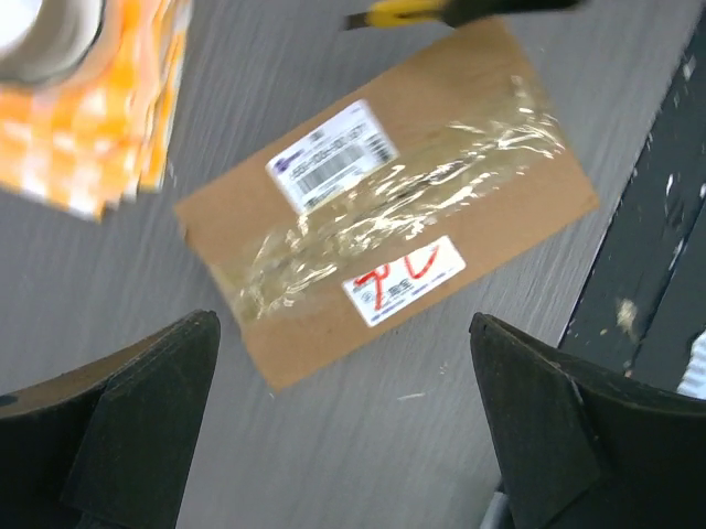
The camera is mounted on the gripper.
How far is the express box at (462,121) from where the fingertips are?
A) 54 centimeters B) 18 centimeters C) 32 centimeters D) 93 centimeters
B
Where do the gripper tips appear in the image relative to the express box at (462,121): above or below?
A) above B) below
B
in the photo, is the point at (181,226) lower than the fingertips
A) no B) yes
A
